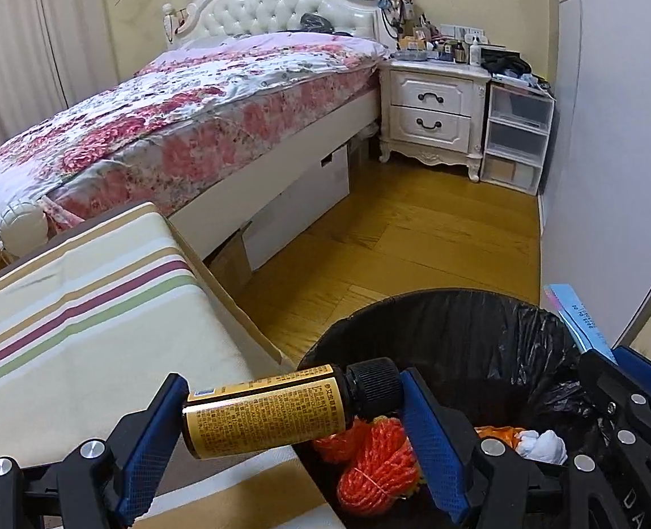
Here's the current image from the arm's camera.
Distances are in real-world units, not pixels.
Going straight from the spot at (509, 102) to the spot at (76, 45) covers 315cm.
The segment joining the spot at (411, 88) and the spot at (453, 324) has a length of 152cm.
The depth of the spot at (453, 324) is 29cm.
